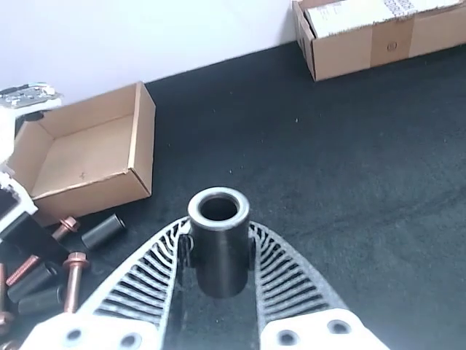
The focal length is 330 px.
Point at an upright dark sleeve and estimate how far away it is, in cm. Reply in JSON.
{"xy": [219, 251], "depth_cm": 10.7}
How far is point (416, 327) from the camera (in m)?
0.190
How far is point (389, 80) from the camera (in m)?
0.341
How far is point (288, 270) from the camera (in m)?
0.099
